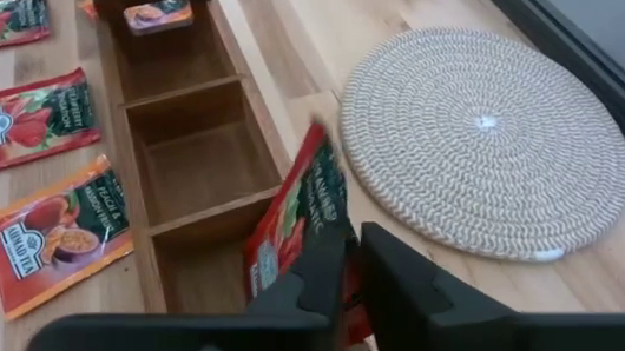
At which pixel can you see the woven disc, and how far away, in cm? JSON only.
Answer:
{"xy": [485, 143], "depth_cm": 25.6}

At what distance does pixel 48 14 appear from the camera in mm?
309

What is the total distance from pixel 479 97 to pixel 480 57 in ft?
0.148

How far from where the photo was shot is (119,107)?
20.3cm

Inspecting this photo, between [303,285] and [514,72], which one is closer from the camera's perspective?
[303,285]

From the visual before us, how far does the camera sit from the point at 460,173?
0.243 m

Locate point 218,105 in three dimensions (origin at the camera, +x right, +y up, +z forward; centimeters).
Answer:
(-5.6, 4.2, 22.8)

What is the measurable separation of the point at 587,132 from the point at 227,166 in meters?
0.250

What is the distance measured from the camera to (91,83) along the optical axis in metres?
0.273

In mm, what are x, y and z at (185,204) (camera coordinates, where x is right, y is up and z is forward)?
(-73, -17, 221)

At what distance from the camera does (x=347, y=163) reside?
0.251 metres

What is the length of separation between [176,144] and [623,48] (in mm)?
2185

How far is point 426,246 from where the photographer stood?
224mm

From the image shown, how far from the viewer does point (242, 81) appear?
0.217 metres

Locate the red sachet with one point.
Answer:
(296, 231)

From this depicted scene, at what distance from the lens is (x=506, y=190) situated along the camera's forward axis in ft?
0.784

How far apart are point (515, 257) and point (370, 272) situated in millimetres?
162

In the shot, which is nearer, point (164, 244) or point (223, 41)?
point (164, 244)

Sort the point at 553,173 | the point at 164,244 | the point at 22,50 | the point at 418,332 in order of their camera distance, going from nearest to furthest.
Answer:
the point at 418,332 → the point at 164,244 → the point at 553,173 → the point at 22,50
